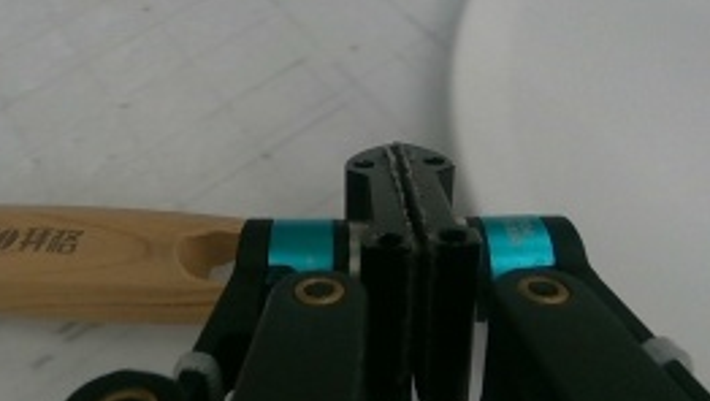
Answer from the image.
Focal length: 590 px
Q1. checking depth order, the spot at pixel 196,82 or the spot at pixel 695,207 nearer the camera?
A1. the spot at pixel 695,207

Q2. Of the spot at pixel 632,209 and the spot at pixel 201,350, is the latter farther from the camera?
A2. no

Q3. From the viewpoint of this shot, is the spot at pixel 126,125 under 7 cm away?
A3. no

Q4. So how far is the spot at pixel 201,350 from the spot at pixel 665,20? No need to be exact.
A4. 13 cm

Q5. Which is more close to camera, the spot at pixel 665,20 or the spot at pixel 307,315?
A5. the spot at pixel 307,315

